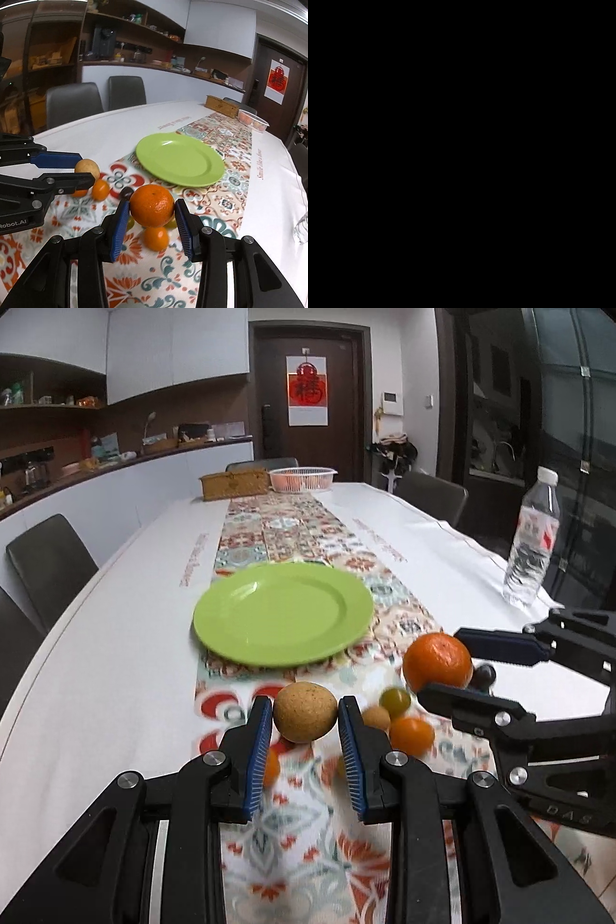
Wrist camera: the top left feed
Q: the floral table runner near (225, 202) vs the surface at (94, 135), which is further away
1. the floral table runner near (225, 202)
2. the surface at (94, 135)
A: 2.
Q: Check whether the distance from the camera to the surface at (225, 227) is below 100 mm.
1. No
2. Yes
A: 1.
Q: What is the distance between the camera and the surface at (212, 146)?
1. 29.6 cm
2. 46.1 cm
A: 2.
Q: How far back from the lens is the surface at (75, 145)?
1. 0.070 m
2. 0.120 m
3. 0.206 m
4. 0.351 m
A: 4.
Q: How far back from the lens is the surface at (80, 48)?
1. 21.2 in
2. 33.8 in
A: 2.
